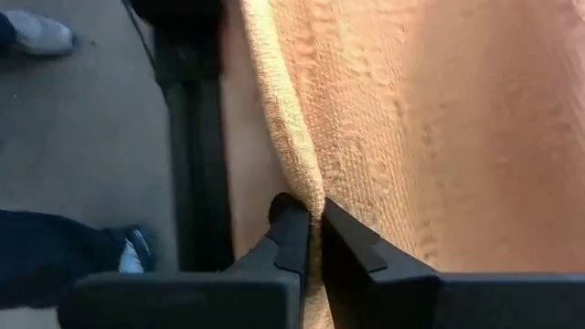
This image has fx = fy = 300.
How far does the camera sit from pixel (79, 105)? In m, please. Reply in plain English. The depth of pixel (79, 105) is 0.725 m.
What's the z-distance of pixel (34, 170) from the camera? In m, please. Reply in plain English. Pixel (34, 170) lies at roughly 0.698 m from the camera.
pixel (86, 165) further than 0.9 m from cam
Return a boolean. false
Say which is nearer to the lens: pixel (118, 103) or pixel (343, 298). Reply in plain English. Out of pixel (118, 103) and pixel (343, 298), closest to the camera is pixel (343, 298).
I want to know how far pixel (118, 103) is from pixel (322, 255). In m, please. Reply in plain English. The actual distance between pixel (118, 103) and pixel (322, 255) is close to 0.805 m.
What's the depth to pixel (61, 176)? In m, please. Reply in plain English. Pixel (61, 176) appears at a camera distance of 0.704 m.
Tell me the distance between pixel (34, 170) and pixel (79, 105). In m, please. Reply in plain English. The distance from pixel (34, 170) to pixel (79, 105) is 0.184 m.
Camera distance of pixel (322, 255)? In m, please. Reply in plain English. Relative to the camera, pixel (322, 255) sits at a depth of 0.090 m.
